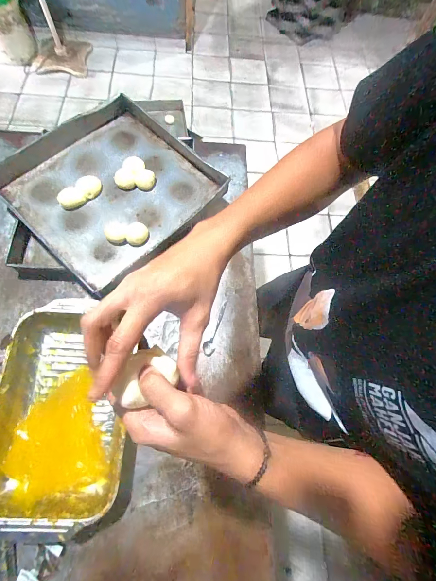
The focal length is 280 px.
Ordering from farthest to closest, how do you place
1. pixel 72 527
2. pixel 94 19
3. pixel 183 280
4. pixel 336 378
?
pixel 94 19 > pixel 72 527 > pixel 336 378 > pixel 183 280

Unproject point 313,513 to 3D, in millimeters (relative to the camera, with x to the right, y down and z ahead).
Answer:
(92, 215, 281)

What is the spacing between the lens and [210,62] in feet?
6.479

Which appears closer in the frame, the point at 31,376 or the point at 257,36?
the point at 31,376

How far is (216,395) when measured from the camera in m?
0.664

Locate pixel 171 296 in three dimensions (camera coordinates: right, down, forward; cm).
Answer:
(-4.2, 0.4, 24.8)

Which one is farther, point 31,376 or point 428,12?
point 428,12

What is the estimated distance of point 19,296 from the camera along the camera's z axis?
738 millimetres

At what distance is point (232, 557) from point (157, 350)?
0.565m

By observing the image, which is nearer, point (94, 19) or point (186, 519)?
point (186, 519)

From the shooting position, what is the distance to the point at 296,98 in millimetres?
1927

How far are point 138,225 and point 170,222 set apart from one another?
8.7 cm

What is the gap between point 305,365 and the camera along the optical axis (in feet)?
1.338

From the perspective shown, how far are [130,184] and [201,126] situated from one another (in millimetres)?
1290

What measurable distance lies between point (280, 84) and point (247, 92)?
0.832 feet

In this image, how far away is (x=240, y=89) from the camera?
184.0 centimetres

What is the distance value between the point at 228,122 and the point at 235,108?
112 mm

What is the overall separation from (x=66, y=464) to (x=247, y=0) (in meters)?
2.851

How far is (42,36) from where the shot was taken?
1.931 meters

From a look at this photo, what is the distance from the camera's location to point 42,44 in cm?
196.9

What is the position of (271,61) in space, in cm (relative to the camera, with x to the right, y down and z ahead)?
(36.2, -156.5, 184.2)

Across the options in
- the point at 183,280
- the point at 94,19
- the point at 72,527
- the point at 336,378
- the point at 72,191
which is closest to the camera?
the point at 183,280

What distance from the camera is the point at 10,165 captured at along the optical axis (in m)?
0.718
